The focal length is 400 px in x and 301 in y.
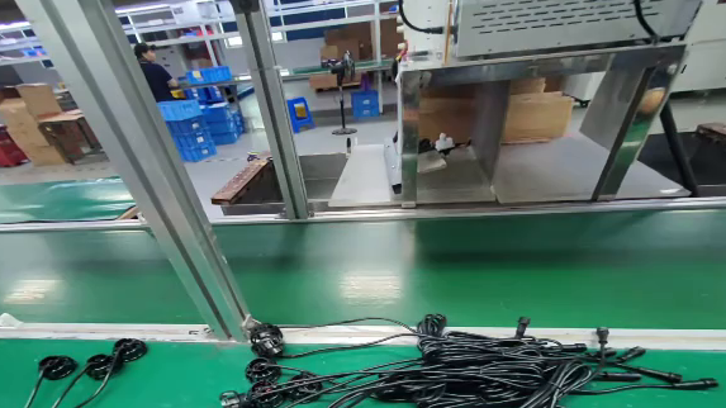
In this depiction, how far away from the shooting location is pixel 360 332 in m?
0.453

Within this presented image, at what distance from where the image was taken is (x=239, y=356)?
43.2cm

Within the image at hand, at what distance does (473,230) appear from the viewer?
2.882 ft

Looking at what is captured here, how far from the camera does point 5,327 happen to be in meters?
0.514

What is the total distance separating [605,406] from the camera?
336 millimetres

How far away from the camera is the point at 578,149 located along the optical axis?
1254 mm

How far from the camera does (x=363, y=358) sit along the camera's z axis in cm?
41.2

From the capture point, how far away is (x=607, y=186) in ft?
2.746

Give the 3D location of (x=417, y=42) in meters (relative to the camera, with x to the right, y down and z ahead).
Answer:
(0.110, -0.437, 1.066)

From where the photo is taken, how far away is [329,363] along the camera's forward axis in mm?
408
